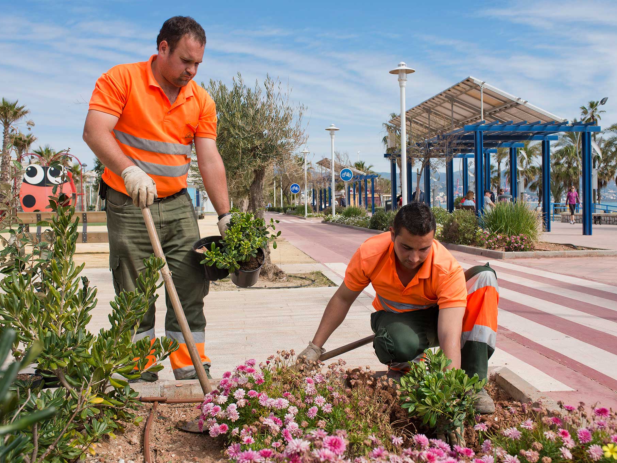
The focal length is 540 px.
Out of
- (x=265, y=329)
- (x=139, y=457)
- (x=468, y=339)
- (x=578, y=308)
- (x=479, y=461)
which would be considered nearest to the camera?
(x=479, y=461)

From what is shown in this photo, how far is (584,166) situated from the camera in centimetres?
1659

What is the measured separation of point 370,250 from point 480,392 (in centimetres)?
86

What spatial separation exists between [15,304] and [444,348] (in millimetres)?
1710

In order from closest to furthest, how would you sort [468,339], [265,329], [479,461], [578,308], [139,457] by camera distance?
[479,461]
[139,457]
[468,339]
[265,329]
[578,308]

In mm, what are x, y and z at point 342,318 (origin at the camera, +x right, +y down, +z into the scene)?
(177, 457, 2837)

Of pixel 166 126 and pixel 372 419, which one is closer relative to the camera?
pixel 372 419

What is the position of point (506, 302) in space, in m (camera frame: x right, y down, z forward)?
(2.32, 0.83, 6.40)

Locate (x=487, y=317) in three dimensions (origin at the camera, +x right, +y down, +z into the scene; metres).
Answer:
(0.83, 0.40, 2.53)

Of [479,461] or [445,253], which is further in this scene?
[445,253]

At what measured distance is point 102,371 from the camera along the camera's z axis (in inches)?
75.1

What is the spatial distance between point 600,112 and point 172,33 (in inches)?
2067

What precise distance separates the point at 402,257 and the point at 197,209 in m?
43.9

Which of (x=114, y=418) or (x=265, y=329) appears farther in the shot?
(x=265, y=329)

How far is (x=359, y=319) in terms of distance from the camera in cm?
547

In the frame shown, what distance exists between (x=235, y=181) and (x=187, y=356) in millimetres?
7903

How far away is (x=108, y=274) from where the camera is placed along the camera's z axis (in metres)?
9.10

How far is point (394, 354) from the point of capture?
2.63 metres

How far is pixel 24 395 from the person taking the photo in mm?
1993

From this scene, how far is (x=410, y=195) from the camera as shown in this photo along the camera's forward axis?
104 feet

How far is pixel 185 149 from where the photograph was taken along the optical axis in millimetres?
3077

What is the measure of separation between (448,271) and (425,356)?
485 mm

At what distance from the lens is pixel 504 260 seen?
35.9ft
